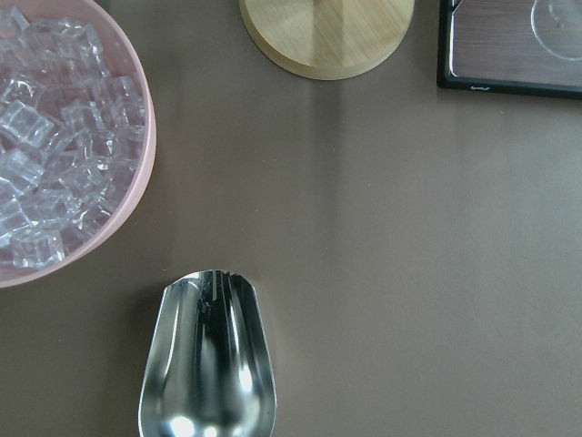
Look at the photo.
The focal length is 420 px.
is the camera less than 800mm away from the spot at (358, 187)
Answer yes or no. Yes
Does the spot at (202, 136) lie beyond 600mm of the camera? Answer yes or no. No
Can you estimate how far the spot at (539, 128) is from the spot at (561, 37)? Approx. 81mm
